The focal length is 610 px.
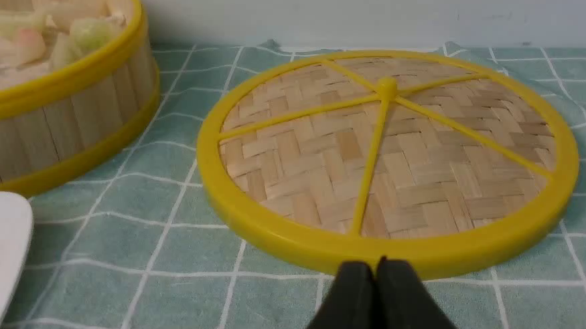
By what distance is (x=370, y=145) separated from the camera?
37.5 centimetres

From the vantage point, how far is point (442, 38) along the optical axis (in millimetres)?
560

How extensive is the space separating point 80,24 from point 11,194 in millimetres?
187

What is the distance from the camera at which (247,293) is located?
324 millimetres

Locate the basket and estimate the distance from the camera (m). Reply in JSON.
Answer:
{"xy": [35, 125], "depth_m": 0.386}

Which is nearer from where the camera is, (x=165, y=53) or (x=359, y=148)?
(x=359, y=148)

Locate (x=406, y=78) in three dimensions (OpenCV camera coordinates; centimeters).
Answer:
(8.5, -6.4, 44.5)

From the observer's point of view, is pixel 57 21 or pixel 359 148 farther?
pixel 57 21

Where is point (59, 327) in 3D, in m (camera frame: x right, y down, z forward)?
(-0.112, 0.079, 0.312)

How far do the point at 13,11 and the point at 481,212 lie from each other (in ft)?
1.488

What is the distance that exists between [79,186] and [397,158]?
20.5 centimetres

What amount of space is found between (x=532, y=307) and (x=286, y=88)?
0.785 feet

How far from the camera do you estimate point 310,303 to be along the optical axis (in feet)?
1.035

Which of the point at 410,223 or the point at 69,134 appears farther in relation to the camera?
the point at 69,134

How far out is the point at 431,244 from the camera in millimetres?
320

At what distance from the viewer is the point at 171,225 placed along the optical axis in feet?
1.228

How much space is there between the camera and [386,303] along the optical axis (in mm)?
97

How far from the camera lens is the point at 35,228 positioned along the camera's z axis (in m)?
0.381
